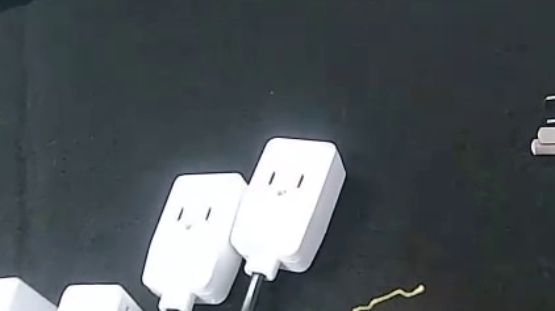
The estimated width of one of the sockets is four centimetres.
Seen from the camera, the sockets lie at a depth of twenty-three centimetres.
